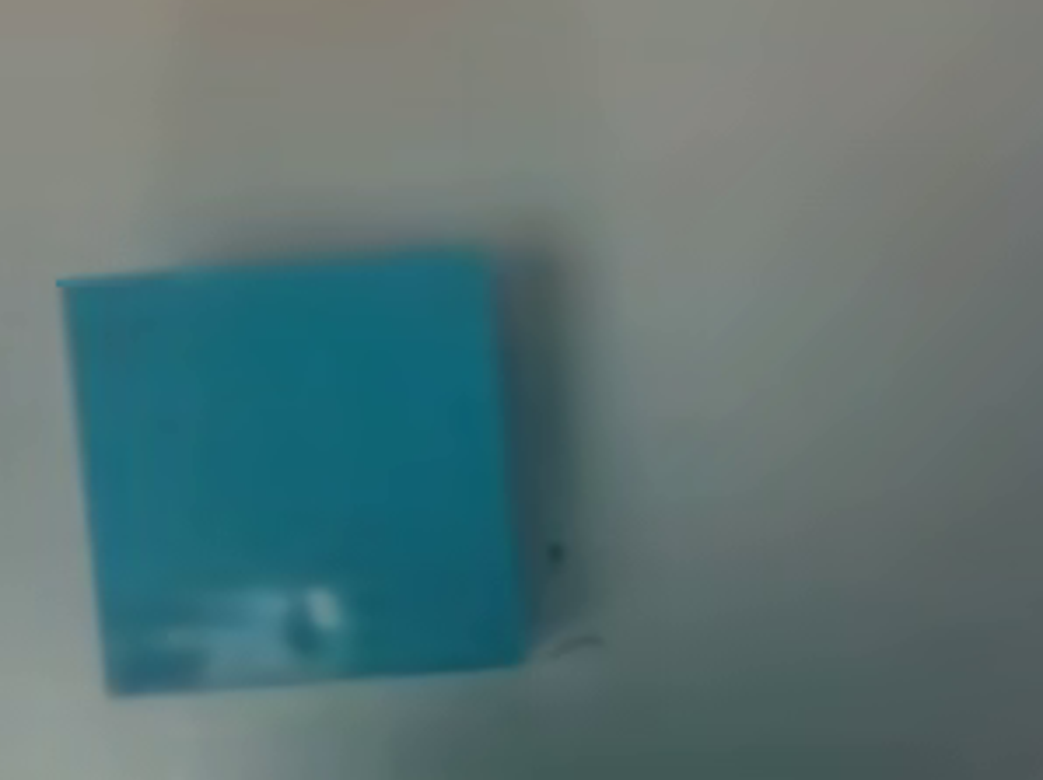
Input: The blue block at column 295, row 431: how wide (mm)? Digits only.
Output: 38
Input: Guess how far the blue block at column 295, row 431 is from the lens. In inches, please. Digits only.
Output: 7.5
